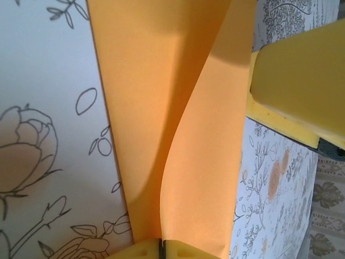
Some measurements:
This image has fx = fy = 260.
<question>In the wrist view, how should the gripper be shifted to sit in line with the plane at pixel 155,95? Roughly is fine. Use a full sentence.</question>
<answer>Getting the TCP in line with the plane at pixel 155,95 takes 0.00 meters left and 0.05 meters up.</answer>
